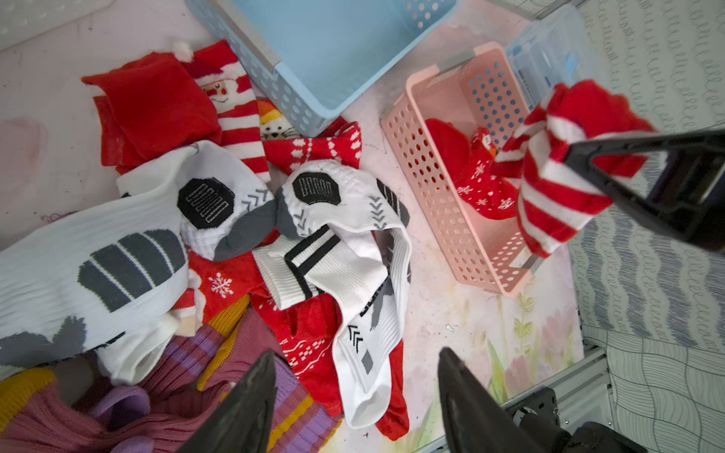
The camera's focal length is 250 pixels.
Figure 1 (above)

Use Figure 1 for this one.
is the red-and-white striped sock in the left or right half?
left
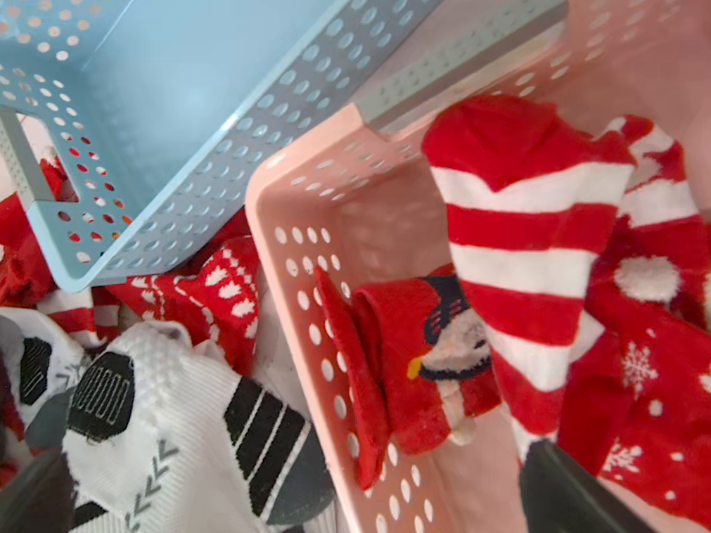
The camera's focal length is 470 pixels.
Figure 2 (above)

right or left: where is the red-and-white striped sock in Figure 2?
right
